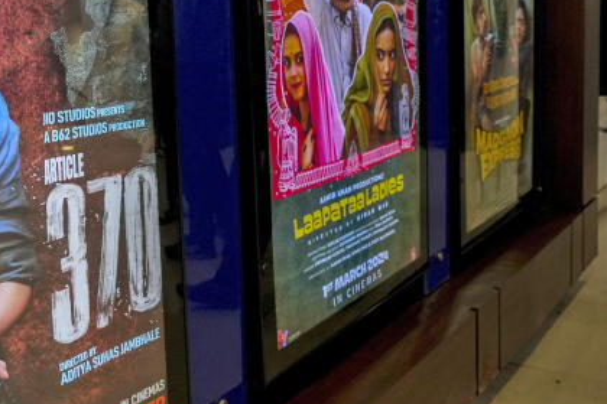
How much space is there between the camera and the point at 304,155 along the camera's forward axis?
5.17ft

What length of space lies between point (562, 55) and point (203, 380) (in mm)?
2069

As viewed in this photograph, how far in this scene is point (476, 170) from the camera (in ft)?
7.79

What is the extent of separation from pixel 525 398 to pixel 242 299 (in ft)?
3.85

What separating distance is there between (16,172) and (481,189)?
1676mm

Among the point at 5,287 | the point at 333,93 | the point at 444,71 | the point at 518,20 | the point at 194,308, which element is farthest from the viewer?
the point at 518,20

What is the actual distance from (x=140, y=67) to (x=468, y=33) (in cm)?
132

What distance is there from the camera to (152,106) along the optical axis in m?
1.18

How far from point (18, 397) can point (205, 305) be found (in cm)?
38

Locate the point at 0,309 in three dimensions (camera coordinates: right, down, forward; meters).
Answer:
(-0.36, 0.12, 1.00)

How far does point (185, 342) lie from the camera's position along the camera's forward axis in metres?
1.29

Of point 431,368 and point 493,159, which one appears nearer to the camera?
point 431,368

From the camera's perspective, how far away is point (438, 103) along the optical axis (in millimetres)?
2131

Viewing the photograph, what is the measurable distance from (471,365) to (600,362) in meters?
0.66

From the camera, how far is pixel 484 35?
235 centimetres

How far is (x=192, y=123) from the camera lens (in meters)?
1.28

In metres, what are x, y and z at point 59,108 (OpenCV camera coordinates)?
(-0.31, -0.12, 1.05)

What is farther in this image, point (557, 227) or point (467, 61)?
point (557, 227)

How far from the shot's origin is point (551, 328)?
2782 mm

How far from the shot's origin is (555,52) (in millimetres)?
2911

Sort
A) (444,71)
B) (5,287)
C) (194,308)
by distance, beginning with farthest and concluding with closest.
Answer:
(444,71) > (194,308) > (5,287)

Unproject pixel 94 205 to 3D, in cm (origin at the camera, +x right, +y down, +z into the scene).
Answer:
(-28, 0, 111)

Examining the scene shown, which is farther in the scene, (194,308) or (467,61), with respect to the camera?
(467,61)
